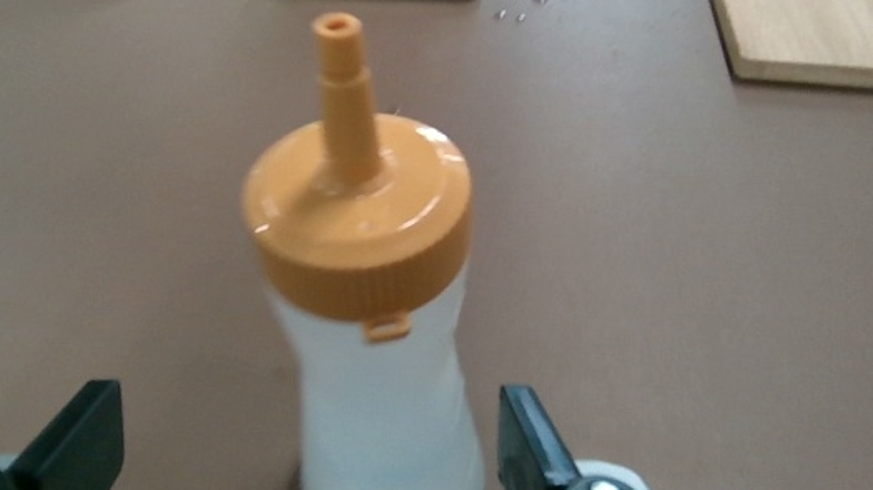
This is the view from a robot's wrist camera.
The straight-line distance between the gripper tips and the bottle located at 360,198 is 5.8 cm.
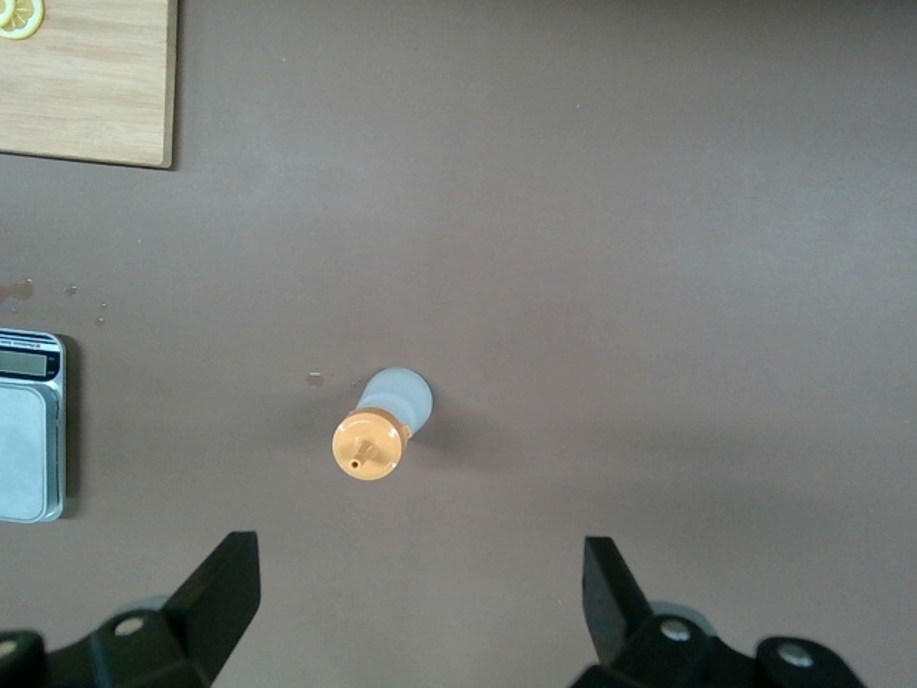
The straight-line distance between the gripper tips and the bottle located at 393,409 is 29.1 cm.
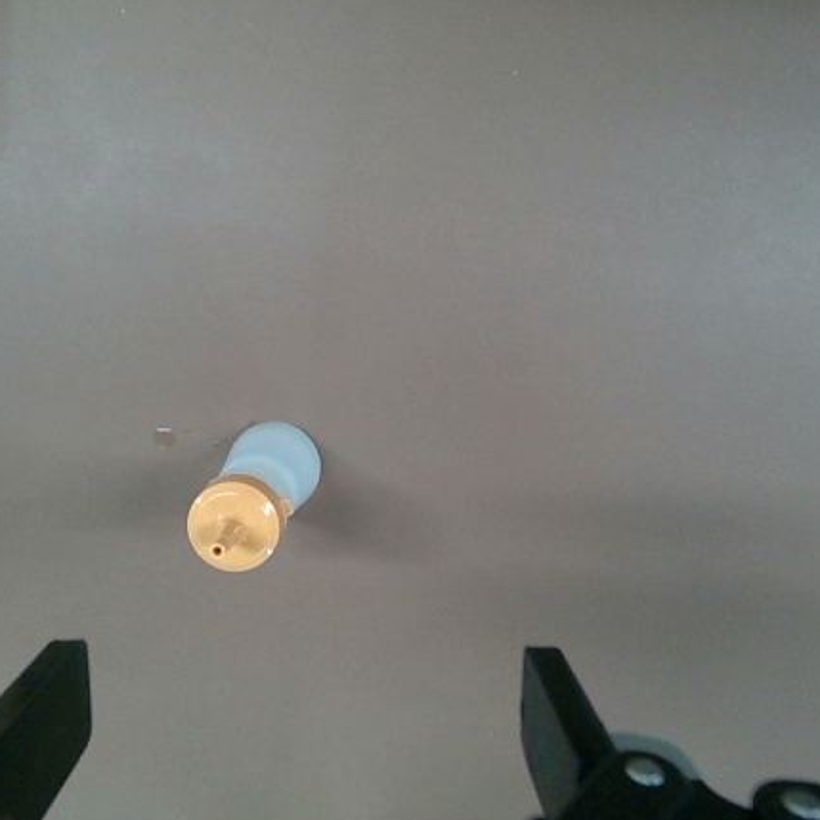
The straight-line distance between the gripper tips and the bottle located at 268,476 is 29.5 cm.
